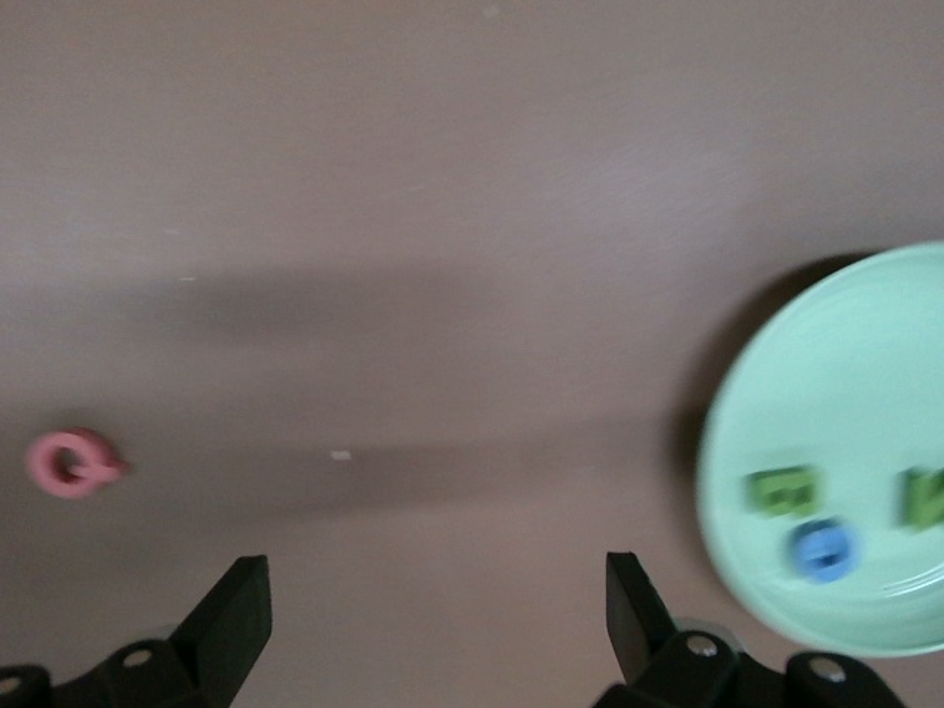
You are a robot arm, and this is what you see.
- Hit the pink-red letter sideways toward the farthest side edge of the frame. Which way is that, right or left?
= right
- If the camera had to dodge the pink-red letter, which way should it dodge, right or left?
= right
